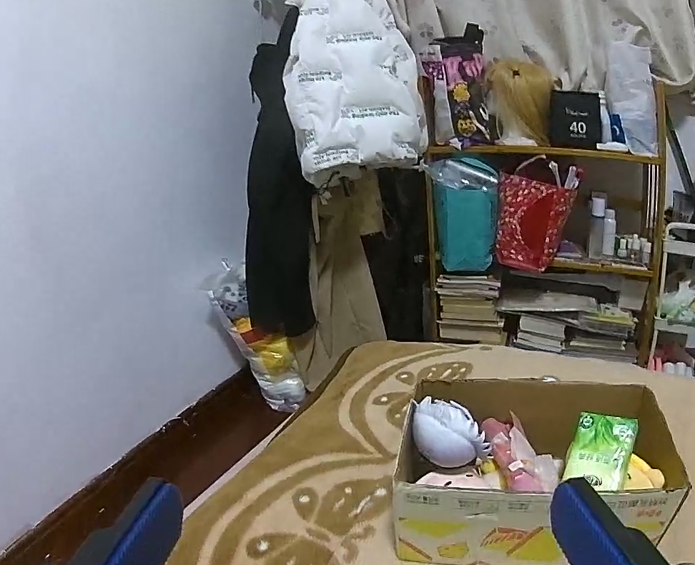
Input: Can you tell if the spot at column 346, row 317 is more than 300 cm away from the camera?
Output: No
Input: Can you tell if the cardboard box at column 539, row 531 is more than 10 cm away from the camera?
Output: Yes
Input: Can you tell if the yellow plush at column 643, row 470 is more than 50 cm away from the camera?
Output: No
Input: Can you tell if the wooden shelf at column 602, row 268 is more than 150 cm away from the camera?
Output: No
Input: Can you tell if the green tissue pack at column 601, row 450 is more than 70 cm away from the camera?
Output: No
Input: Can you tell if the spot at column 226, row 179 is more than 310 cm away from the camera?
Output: No
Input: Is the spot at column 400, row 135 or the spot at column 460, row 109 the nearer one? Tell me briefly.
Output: Closer: the spot at column 400, row 135
